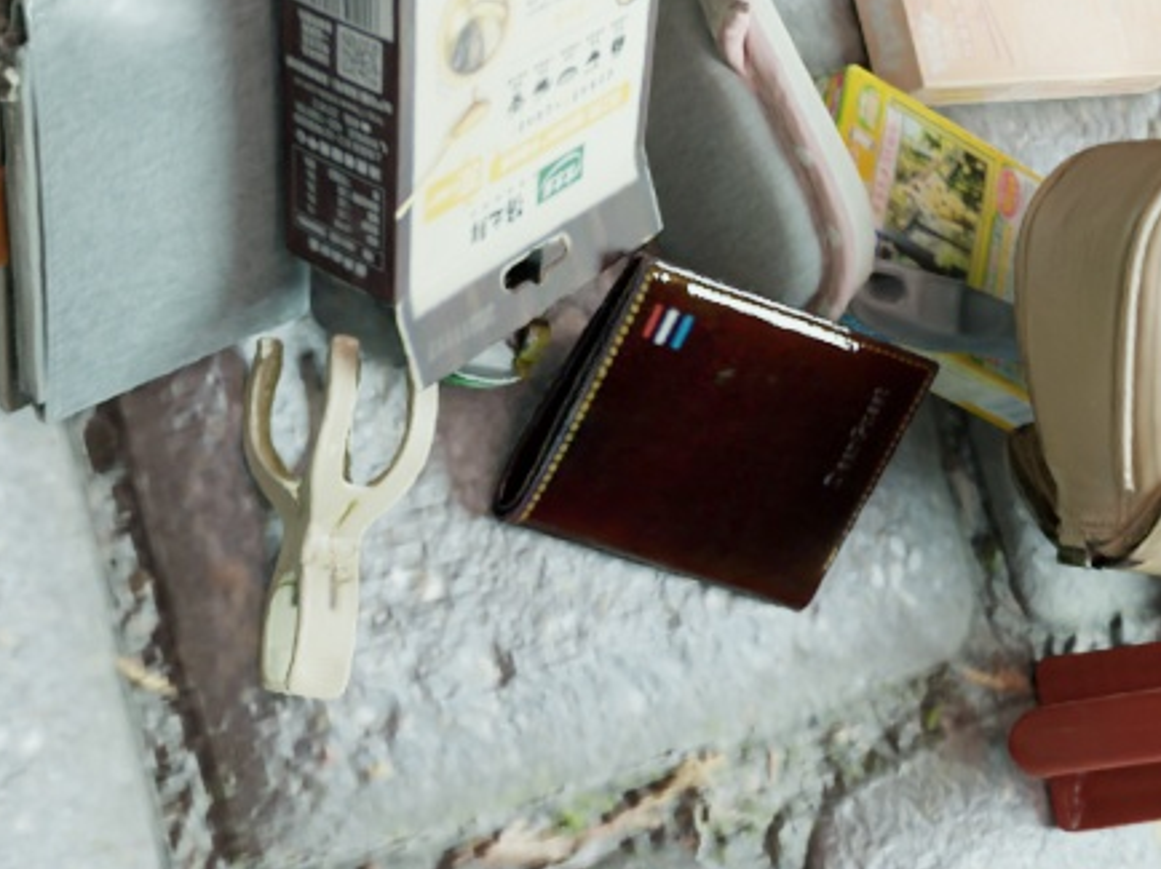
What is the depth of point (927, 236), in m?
0.850
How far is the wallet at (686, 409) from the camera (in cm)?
75.8
